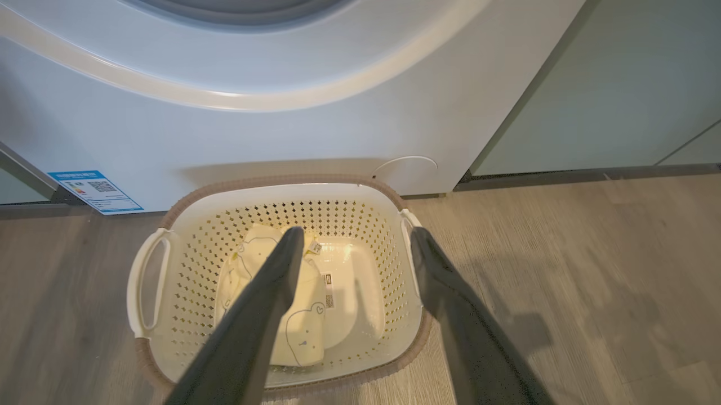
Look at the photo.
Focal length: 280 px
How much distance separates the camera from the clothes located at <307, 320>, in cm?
~33.8 centimeters.
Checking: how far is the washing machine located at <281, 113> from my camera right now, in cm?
~29.8 centimeters.
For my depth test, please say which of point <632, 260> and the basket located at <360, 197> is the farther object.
Point <632, 260>.
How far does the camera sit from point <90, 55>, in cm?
~22.7 centimeters.
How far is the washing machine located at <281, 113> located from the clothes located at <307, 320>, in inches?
~9.8 inches.
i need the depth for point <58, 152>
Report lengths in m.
~0.302 meters.
